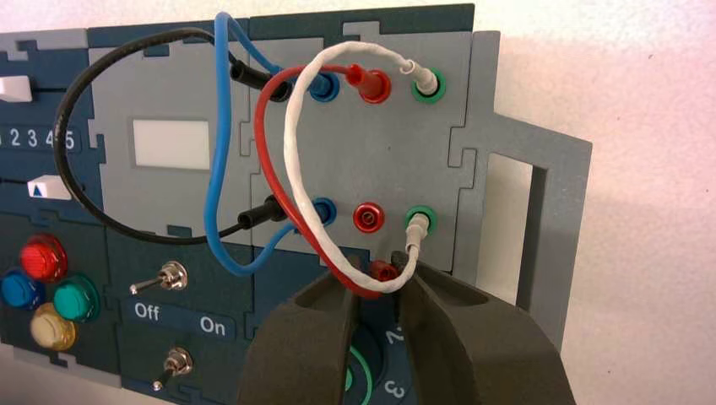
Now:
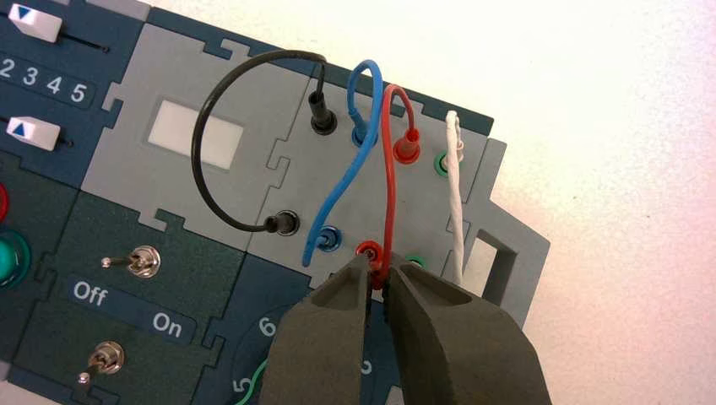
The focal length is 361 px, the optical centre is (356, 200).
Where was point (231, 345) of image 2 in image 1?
hidden
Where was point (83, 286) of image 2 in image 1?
[140, 307]
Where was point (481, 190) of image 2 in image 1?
[480, 104]
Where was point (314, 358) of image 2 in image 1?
on the gripper
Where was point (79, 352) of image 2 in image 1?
[159, 359]
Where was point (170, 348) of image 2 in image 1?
[222, 345]
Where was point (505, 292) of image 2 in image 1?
[542, 220]
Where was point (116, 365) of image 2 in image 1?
[187, 366]
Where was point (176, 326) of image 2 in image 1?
[219, 326]
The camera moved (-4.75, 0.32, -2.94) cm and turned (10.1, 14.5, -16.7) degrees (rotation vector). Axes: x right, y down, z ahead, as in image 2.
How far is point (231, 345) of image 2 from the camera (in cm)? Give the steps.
Same point in image 1: hidden, so can't triangulate
Depth ≈ 18.5 cm
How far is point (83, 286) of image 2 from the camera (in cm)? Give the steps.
Same point in image 1: (140, 307)
Lens distortion: small
Without the rotation = (140, 307) rotated by (-10.1, -14.5, 16.7) degrees = (-73, 310)
Parallax in x = -73 − 83 = -156 px
Pixels from centre = -73 − 356 = -429 px
Depth = (focal length × move right − pixels from centre × move ahead) / parallax = (361 × (-4.75) − (-429) × (-2.94)) / (-156) = (-1714.75 − 1261.26) / (-156) = -2976.01 / (-156) = 19.1 cm
